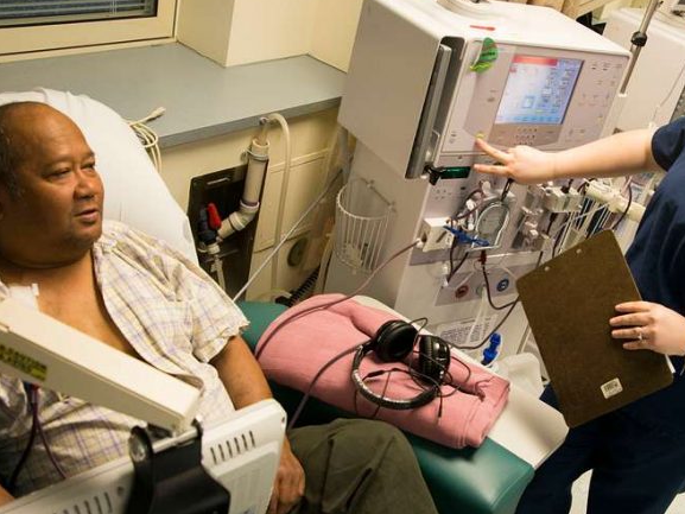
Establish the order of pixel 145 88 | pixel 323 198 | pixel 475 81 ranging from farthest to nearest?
pixel 323 198
pixel 145 88
pixel 475 81

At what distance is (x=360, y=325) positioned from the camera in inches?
65.6

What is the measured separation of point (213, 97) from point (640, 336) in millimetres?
1226

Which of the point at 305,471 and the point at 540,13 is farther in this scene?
the point at 540,13

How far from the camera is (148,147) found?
5.61 feet

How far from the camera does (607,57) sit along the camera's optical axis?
181 centimetres

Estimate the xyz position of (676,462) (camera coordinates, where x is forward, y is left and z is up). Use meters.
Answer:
(1.51, -0.69, -0.42)

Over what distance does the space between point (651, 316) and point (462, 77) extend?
2.12 feet

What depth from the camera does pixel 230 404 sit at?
4.71 ft

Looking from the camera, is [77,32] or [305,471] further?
[77,32]

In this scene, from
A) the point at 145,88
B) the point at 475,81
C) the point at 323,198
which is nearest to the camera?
the point at 475,81

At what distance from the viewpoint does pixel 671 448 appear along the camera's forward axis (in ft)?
4.91

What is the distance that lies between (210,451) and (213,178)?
119 centimetres

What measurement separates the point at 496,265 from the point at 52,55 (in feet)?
4.22

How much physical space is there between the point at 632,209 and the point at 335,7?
41.9 inches

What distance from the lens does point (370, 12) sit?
174 cm

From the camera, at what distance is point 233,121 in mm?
1897

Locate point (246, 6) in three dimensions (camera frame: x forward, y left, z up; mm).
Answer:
(2121, 263, 691)

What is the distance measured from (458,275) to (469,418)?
0.64 meters

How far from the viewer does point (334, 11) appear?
2.29 meters

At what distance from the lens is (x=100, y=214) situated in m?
1.29

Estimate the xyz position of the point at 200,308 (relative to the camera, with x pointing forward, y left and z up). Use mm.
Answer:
(1458, 269, -97)
